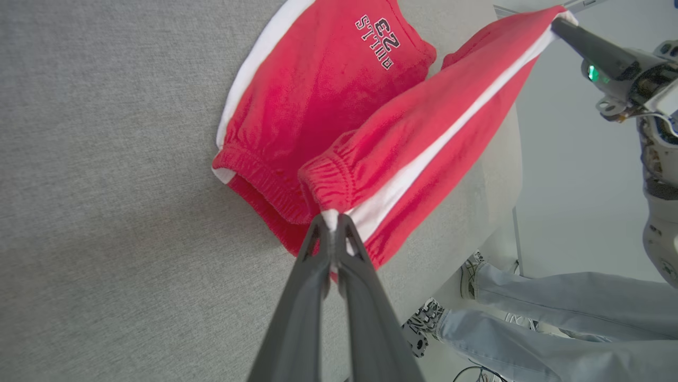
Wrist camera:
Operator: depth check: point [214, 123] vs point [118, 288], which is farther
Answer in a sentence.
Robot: I'd go with point [214, 123].
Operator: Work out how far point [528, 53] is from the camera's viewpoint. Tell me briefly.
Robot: Maybe 7.8 in.
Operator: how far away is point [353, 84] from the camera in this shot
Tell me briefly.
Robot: Roughly 9.8 in.
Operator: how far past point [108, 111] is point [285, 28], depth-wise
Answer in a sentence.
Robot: The gap is 2.5 in.
